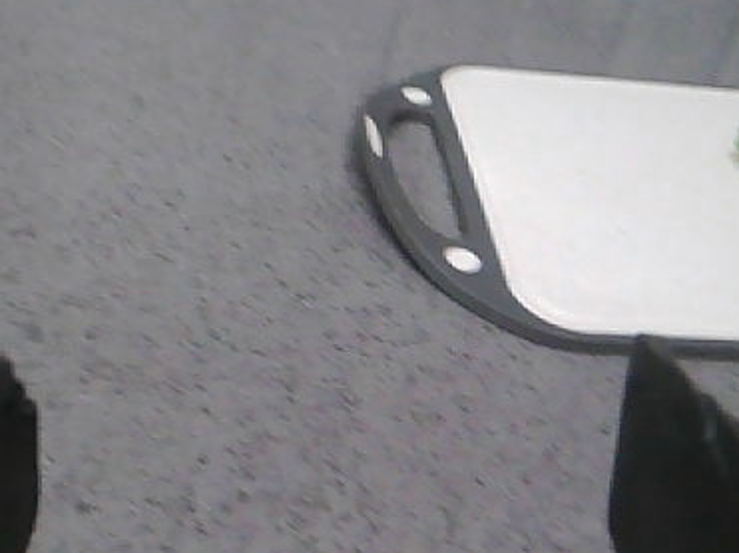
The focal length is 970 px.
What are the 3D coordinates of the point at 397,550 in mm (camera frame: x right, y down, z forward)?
(9, 86, 316)

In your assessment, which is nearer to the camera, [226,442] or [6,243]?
[226,442]

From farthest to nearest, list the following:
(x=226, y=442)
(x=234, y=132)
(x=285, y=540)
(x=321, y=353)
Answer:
(x=234, y=132) > (x=321, y=353) > (x=226, y=442) > (x=285, y=540)

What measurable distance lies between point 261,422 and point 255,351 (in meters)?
0.036

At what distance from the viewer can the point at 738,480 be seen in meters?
0.092

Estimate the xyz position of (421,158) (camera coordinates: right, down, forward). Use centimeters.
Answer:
(2.7, -6.1, 50.2)

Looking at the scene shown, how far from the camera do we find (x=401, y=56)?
0.595 m

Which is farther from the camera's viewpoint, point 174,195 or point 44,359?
point 174,195

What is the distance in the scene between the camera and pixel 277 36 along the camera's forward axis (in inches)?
23.20

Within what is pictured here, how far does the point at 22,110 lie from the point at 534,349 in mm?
273

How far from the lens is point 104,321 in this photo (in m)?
0.372

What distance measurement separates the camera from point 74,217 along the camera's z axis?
417mm

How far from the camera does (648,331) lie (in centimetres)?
41.3

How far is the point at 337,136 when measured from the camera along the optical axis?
0.507 meters

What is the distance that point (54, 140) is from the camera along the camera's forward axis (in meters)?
0.460

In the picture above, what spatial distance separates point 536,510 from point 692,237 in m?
0.196

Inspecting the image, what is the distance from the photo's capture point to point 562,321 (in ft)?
1.339

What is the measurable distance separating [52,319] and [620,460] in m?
0.292

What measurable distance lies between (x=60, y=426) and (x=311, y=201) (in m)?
0.170

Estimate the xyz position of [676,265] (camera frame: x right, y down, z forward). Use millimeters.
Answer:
(141, -5, 455)

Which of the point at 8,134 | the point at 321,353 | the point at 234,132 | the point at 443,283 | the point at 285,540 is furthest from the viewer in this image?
the point at 234,132

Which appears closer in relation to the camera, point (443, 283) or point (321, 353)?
point (321, 353)

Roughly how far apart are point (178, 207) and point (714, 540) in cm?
36.4
